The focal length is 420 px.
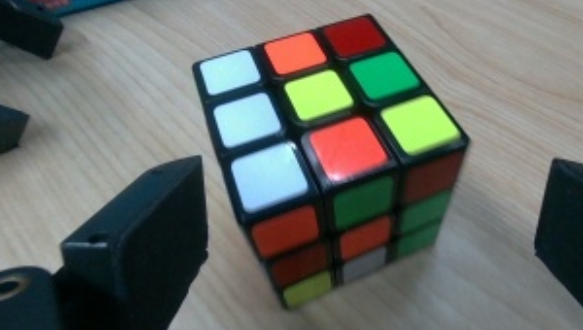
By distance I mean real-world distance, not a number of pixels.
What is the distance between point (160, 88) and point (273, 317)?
121 millimetres

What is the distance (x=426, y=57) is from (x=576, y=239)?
13.2 cm

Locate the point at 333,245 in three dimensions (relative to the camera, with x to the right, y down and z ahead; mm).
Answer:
(11, 21, 108)

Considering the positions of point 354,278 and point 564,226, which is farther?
point 354,278

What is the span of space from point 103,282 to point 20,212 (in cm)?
12.6

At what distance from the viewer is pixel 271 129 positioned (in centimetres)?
9.9

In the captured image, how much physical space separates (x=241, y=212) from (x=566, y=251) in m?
0.07

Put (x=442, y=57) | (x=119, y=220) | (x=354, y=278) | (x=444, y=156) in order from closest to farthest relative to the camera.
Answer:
(x=119, y=220) → (x=444, y=156) → (x=354, y=278) → (x=442, y=57)

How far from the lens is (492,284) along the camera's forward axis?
0.13 m

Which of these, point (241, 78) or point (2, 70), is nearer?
point (241, 78)

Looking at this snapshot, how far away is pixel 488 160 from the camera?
15.5cm

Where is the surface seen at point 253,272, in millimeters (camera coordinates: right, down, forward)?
(-12, 36, 141)

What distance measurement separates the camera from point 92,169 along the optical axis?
0.579 ft

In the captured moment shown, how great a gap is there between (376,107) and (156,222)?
5.6 centimetres

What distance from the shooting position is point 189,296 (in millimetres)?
139

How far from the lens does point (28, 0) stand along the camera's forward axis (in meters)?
0.21

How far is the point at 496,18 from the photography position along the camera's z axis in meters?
0.20

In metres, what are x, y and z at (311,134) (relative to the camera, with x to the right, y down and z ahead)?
(0.005, -0.007, 0.097)

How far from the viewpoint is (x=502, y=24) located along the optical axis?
0.20 meters

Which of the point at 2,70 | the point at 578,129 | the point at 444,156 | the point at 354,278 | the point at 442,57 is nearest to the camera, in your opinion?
the point at 444,156

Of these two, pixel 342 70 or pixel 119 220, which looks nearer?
pixel 119 220

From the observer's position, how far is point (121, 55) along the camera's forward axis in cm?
21.9

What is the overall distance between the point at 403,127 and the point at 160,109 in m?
0.13
